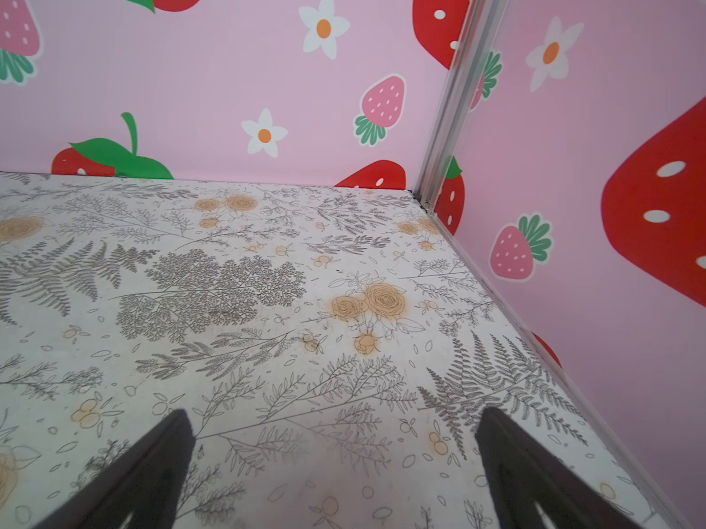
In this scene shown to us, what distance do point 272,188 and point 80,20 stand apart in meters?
0.265

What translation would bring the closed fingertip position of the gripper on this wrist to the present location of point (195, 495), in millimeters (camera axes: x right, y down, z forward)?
(-80, 67, 61)

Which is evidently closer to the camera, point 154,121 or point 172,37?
point 172,37

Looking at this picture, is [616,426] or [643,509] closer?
[643,509]

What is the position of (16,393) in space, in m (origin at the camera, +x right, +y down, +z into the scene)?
(-0.208, 0.074, 0.172)

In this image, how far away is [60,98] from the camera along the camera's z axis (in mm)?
339

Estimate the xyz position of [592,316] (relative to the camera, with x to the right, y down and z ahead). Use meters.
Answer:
(0.224, 0.045, 0.294)

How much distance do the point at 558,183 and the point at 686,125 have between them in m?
0.100

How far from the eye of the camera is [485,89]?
0.415m

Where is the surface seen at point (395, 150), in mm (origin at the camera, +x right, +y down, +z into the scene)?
(67, -174, 488)

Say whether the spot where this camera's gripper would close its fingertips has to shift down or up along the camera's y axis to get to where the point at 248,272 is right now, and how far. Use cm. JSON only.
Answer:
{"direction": "up", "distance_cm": 4.2}

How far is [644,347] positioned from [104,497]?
349mm

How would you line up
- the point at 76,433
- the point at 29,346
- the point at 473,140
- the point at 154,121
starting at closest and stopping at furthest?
the point at 76,433
the point at 29,346
the point at 154,121
the point at 473,140

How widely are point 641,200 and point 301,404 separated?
1.014ft

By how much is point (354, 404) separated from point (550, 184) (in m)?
0.298

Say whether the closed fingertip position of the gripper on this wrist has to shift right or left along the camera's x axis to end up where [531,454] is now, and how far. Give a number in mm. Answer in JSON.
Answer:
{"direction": "right", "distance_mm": 49}

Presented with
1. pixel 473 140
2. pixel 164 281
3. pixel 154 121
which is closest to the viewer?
pixel 164 281

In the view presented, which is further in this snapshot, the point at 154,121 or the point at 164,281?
the point at 154,121

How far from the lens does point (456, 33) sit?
0.413 meters

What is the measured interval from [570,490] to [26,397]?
27.0 cm

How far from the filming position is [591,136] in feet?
0.958

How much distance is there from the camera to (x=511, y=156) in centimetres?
38.0

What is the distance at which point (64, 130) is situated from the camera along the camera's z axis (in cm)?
35.7

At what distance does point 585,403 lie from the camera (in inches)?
11.70

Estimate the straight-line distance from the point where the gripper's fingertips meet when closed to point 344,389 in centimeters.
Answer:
12.8

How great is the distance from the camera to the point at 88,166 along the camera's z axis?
1.274 ft

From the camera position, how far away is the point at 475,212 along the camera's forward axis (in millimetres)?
441
